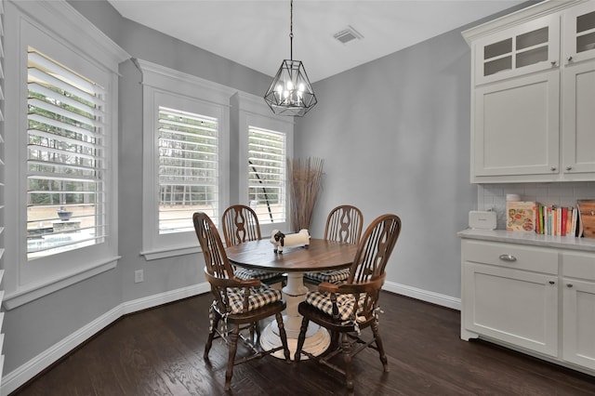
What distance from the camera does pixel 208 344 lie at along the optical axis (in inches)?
80.6

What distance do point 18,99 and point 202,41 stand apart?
1930 millimetres

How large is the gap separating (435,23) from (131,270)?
388 centimetres

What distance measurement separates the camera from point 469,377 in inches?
74.0

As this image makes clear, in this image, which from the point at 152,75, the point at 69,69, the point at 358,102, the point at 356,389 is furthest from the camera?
the point at 358,102

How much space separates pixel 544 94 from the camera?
2.16 metres

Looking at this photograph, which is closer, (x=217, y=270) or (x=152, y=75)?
(x=217, y=270)

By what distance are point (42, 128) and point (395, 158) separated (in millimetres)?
3261

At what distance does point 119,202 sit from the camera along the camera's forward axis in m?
2.76

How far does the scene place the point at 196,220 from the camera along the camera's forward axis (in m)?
1.79

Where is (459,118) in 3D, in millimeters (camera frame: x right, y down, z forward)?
(1636, -802, 2916)

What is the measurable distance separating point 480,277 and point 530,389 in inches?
29.6

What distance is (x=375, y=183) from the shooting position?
142 inches

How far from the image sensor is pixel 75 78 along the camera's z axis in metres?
2.27

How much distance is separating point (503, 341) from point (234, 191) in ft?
9.99

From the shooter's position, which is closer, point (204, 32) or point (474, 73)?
point (474, 73)

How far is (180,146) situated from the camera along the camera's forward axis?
325cm

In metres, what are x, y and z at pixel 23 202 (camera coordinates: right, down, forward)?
(-1.75, 0.03, 1.84)

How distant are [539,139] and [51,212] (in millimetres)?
3633

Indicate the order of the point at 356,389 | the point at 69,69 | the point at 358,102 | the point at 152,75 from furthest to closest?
the point at 358,102 → the point at 152,75 → the point at 69,69 → the point at 356,389

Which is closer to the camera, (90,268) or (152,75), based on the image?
(90,268)

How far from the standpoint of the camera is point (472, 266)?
2.32 metres

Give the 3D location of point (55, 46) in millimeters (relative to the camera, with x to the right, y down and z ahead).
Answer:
(-1733, -1088, 2068)
